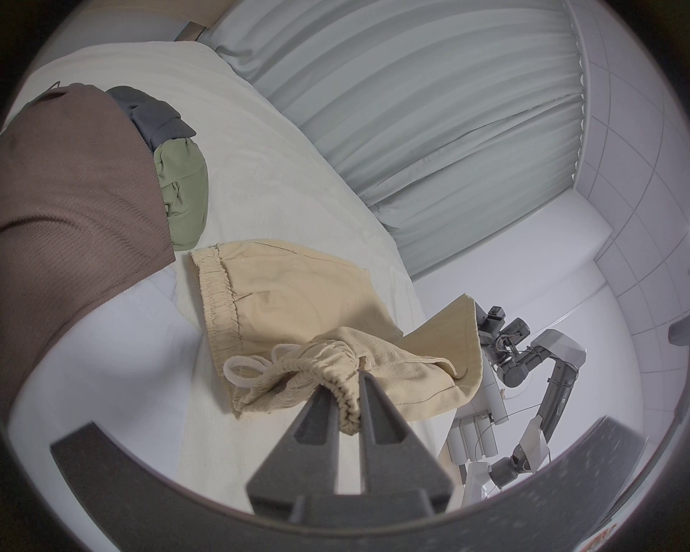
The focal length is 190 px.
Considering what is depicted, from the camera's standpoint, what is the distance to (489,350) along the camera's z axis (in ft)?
1.161

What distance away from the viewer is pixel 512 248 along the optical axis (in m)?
1.682

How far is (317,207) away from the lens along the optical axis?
0.498 meters

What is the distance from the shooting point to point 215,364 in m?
0.133

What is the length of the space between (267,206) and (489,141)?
158.0 cm

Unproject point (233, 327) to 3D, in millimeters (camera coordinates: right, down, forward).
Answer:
(-102, 46, 152)

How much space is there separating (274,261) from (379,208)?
1.348 metres

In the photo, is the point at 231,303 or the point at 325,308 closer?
the point at 231,303

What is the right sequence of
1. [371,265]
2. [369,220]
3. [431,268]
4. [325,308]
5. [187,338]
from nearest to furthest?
1. [187,338]
2. [325,308]
3. [371,265]
4. [369,220]
5. [431,268]

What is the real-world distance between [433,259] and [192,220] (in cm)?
226.4

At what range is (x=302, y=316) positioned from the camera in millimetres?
224

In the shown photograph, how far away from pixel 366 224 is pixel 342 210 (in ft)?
1.021

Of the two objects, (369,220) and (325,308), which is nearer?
(325,308)

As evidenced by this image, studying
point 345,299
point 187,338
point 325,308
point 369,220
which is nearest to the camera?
point 187,338

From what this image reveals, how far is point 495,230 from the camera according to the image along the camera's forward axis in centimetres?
177.0

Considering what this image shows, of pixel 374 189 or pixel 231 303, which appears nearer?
pixel 231 303

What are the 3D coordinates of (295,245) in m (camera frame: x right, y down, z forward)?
(-0.081, -0.051, 0.304)

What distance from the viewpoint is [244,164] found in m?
0.298

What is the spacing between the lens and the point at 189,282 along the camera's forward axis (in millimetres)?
149

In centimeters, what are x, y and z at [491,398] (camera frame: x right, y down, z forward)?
(176.6, 146.5, 162.4)

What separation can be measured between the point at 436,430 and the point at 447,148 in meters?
1.542

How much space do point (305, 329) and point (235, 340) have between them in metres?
0.087

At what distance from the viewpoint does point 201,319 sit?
144 mm
